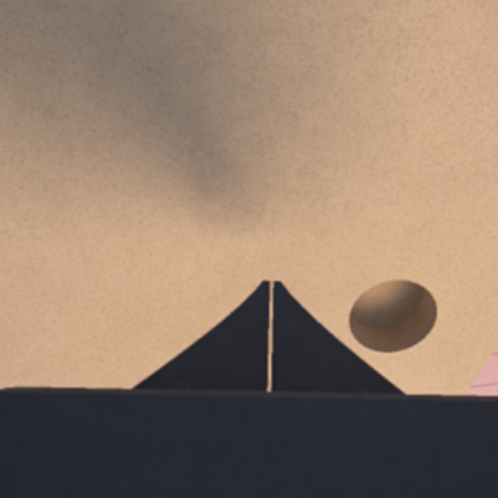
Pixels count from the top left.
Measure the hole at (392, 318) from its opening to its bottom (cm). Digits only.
1.7
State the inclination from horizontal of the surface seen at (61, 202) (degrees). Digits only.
0
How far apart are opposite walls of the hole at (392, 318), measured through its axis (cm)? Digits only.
3.6
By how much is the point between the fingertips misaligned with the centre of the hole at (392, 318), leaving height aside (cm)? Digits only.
5.5
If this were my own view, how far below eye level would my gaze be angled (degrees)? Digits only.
64
